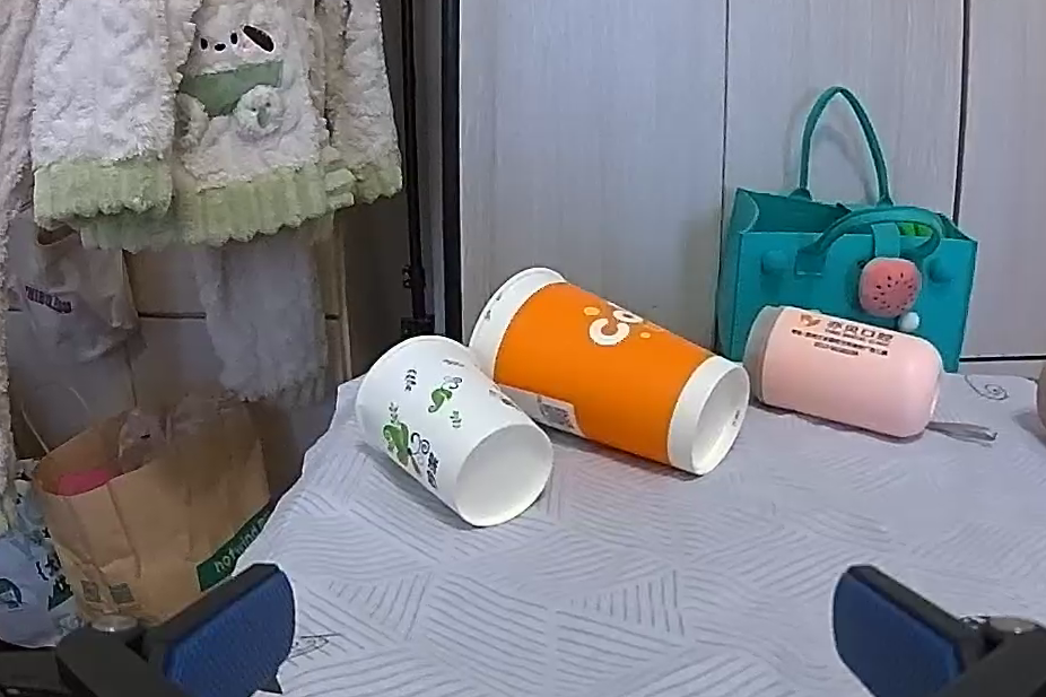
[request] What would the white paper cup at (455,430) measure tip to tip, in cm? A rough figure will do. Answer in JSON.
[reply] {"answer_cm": 10}
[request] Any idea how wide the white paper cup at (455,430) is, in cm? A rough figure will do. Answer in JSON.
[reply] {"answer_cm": 6}
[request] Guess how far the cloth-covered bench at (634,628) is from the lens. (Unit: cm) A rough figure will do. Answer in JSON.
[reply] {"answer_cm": 31}
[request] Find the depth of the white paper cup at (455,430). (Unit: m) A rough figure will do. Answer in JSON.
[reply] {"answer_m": 0.37}
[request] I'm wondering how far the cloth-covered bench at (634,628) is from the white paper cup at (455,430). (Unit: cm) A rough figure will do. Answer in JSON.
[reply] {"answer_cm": 12}
